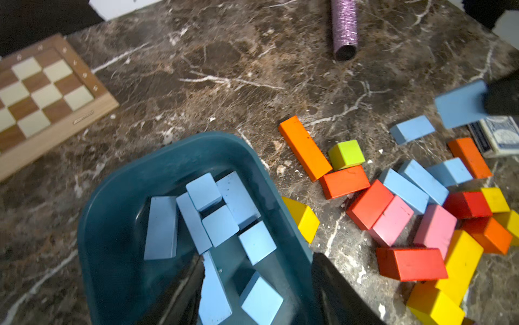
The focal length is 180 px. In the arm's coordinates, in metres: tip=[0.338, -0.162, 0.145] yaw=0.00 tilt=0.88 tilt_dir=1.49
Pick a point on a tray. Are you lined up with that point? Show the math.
Tray: at (112, 224)
Spot straight below the gripper: (246, 251)
Error right in the image ~ -0.131 m
Error up in the image ~ 0.022 m
Image right, in the arm's axes = (cos(yaw), sin(yaw)) = (cos(0.00), sin(0.00)) = (1.000, 0.000)
Image up, in the arm's axes = (-sin(yaw), cos(yaw)) = (0.000, 1.000)
Move = error right * image right + error up * image up = -0.131 * (1.000, 0.000) + 0.022 * (0.000, 1.000) = (-0.131, 0.022) m
New position = tip + move = (0.338, -0.162) + (-0.131, 0.022) = (0.207, -0.140) m
Length of the move = sqrt((-0.131)**2 + 0.022**2) = 0.133 m
Lined up (within 0.02 m)? 0.133 >= 0.02, so no
